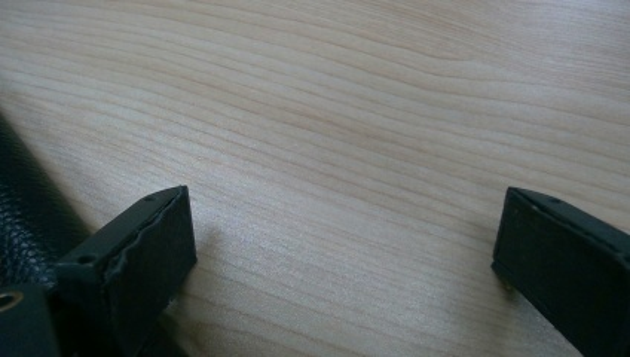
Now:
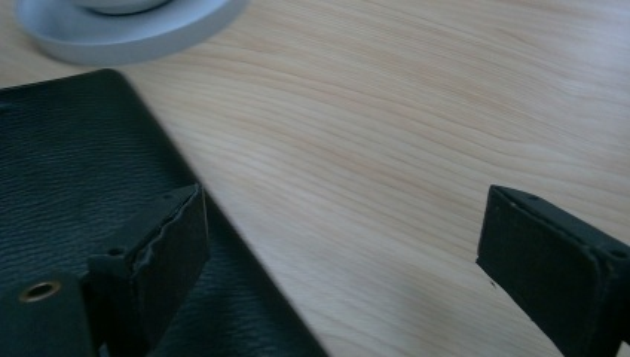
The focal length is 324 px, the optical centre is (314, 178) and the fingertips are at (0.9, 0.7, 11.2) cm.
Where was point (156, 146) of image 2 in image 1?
out of view
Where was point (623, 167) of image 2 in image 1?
[577, 81]
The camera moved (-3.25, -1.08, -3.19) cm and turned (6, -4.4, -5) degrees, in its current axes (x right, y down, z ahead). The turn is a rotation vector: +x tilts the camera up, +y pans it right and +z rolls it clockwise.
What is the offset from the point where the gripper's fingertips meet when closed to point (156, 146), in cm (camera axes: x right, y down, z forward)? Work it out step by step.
In image 1: out of view, so can't triangulate
Estimated depth ~ 14.3 cm
Right of the camera = (x - centre x) * depth / focal length = (156 - 314) * 14.3 / 324 = -7.0 cm
Down from the camera = (y - centre y) * depth / focal length = (146 - 178) * 14.3 / 324 = -1.4 cm
Offset = (right, down, depth) - fingertips = (-7.0, -1.4, 14.3) - (0.9, 0.7, 11.2) = (-7.9, -2.1, 3.1) cm
Between the fingers? no
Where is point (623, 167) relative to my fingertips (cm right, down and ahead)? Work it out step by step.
In image 1: (577, 81)
Lens distortion: small
Corrected for the turn = (577, 81) rotated by (-6, 4.4, 5) degrees = (621, 137)
Parallax in y = 137 - 167 = -30 px
Pixels from centre = 137 - 178 = -41 px
Depth = (focal length * move down - pixels from centre * move ahead) / parallax = (324 * (-1.08) - (-41) * (-3.19)) / (-30) = (-349.92 - 130.79) / (-30) = -480.71 / (-30) = 16.0 cm
Right of the camera = (x - centre x) * depth / focal length = (623 - 314) * 16.0 / 324 = 15.3 cm
Down from the camera = (y - centre y) * depth / focal length = (167 - 178) * 16.0 / 324 = -0.5 cm
Offset = (right, down, depth) - fingertips = (15.3, -0.5, 16.0) - (0.9, 0.7, 11.2) = (14.4, -1.2, 4.8) cm
Between the fingers? no
